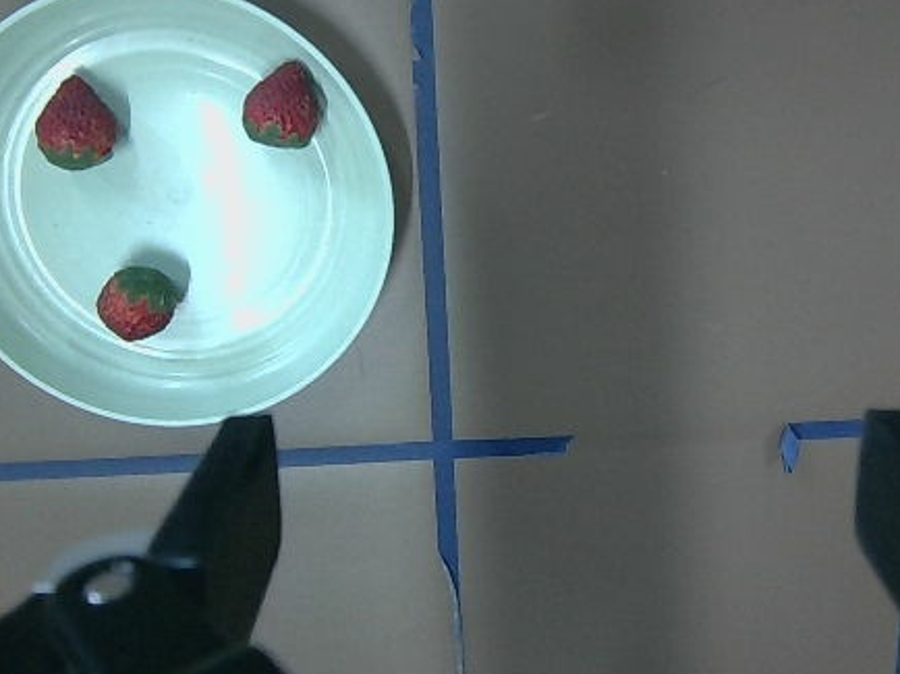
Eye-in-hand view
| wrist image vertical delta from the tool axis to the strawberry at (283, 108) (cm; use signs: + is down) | -2.8 |
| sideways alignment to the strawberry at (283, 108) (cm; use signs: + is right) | -10.3 |
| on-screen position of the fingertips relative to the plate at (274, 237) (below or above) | below |
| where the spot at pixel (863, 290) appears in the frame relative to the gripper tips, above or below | above |
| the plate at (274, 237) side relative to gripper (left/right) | left |
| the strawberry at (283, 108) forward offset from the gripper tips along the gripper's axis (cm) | 24.2 |
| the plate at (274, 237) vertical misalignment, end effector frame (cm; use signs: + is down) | 3.2 |
